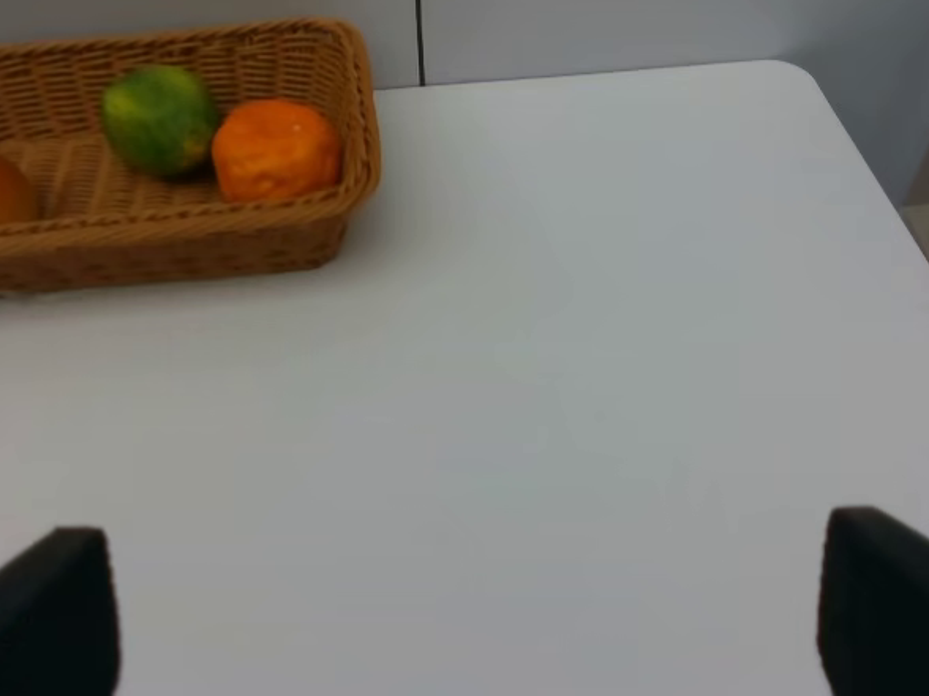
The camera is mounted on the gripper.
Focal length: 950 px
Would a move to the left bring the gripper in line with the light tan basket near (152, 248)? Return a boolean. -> true
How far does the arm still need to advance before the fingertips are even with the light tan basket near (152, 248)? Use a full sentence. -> Moving straight along its axis, the tool tip reaches the level of the light tan basket near (152, 248) after 38.2 cm.
